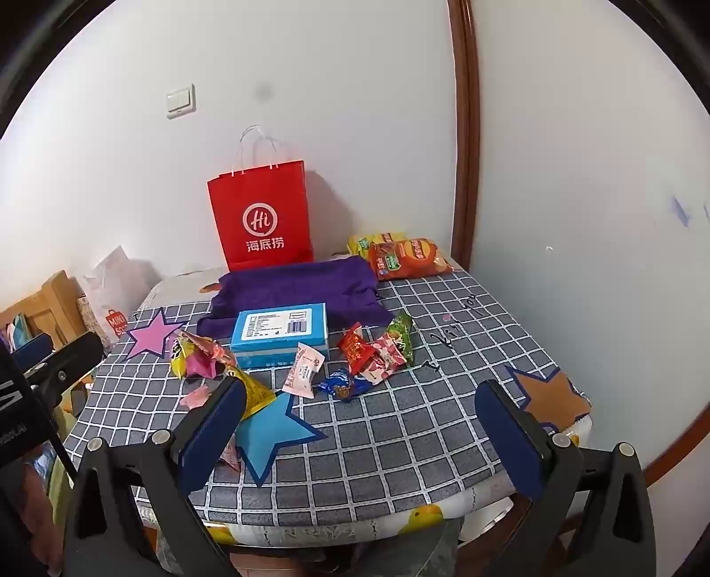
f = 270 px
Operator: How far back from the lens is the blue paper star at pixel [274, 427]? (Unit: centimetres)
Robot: roughly 32.7 cm
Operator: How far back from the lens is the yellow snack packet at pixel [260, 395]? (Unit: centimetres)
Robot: roughly 35.8 cm
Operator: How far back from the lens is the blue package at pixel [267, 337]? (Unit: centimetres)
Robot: roughly 40.2 cm
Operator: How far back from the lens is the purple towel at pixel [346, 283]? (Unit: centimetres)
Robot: roughly 60.7 cm
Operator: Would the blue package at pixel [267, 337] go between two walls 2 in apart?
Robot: no
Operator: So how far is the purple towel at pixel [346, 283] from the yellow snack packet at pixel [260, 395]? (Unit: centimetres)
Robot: roughly 32.5 cm
